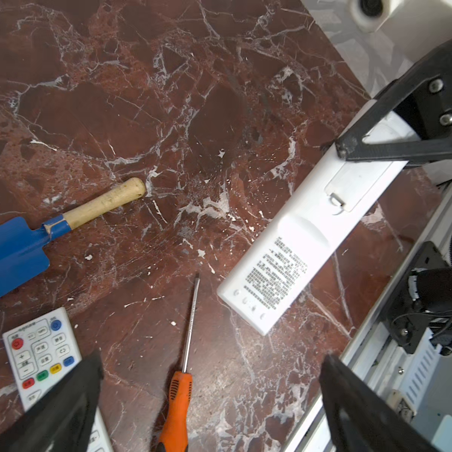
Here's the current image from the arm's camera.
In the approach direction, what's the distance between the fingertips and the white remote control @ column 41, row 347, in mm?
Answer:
95 mm
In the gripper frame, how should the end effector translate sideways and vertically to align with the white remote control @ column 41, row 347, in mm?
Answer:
146 mm to the left, 102 mm down
